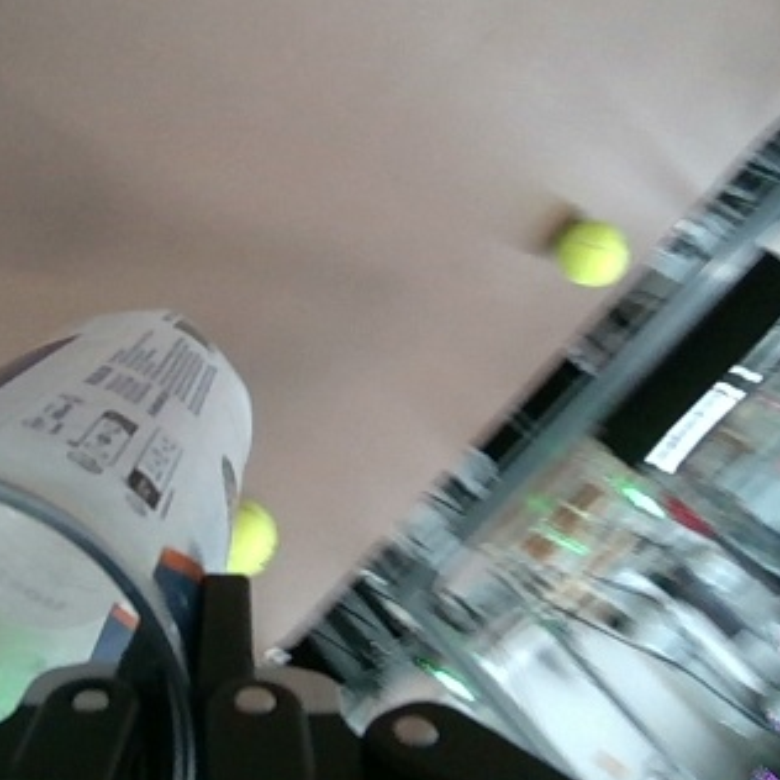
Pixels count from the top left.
[request] For someone facing the lens head-on, which arm, right or left, would have to reach across their body to touch the ball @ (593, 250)?
[reply] right
[request] Suppose the ball and a cup placed at the exact middle of the image trade positions. Which way does the ball travel, left or right?
[reply] left
